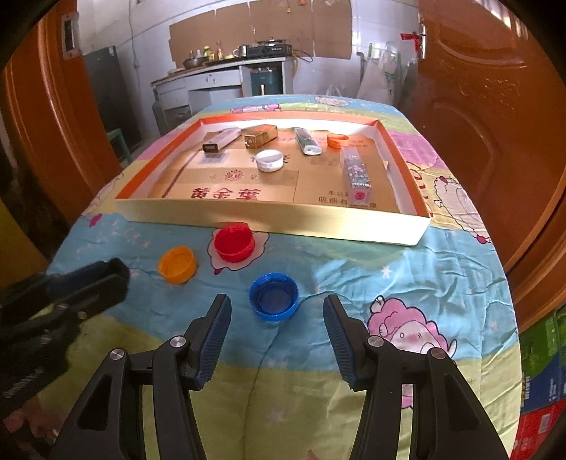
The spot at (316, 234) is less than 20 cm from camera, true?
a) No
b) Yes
b) Yes
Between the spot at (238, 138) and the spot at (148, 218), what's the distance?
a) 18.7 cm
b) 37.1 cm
a) 18.7 cm
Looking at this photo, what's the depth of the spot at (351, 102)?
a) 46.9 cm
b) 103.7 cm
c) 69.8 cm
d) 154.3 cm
a) 46.9 cm
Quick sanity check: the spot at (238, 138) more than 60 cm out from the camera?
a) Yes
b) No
b) No
